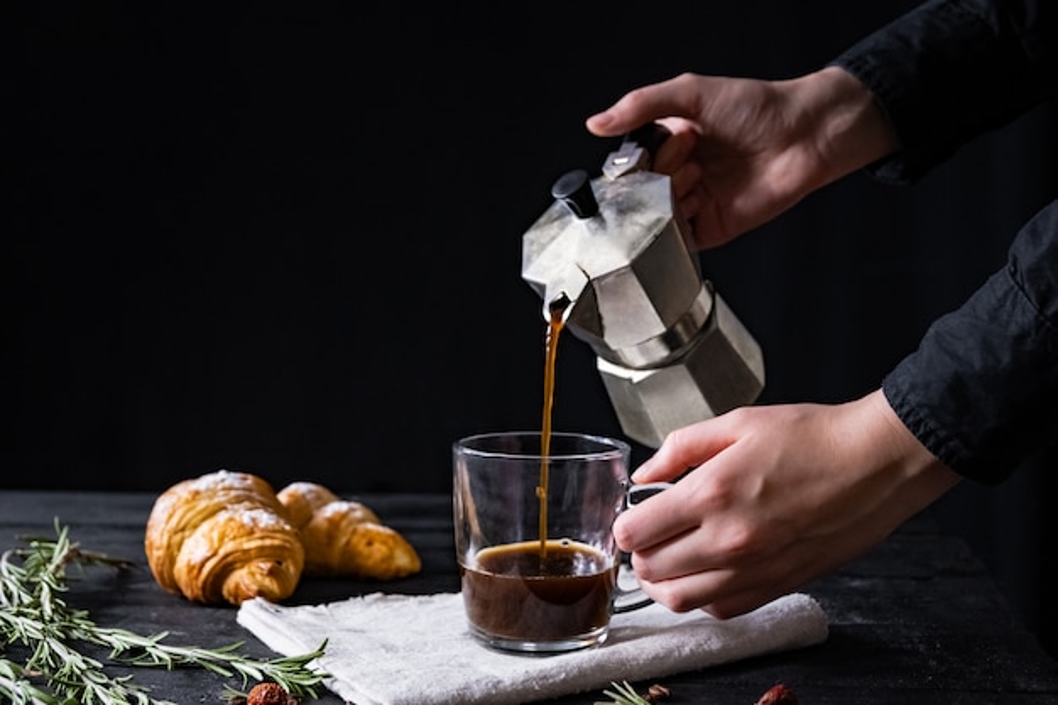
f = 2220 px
From one end to the other, the pouring coffee stream is roughly 12.4 centimetres.
The black coffee in cup located at (539, 590) lies at a distance from the croissant located at (223, 540) of about 19.5 centimetres.
The croissant located at (223, 540) has a depth from the camera of 111.7 centimetres.
To fit around the croissant located at (223, 540), the fingers should spread 8.1 centimetres.
